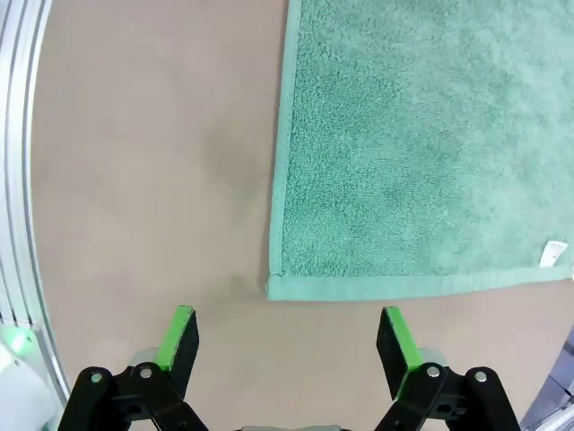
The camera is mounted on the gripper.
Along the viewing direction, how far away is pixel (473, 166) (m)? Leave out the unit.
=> 0.210
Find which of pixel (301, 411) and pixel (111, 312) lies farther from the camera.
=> pixel (301, 411)
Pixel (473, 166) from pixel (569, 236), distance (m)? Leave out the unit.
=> 0.186
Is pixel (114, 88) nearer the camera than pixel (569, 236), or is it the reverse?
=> pixel (114, 88)
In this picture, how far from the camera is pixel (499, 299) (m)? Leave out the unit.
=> 0.253
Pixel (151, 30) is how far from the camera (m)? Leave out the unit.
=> 0.154
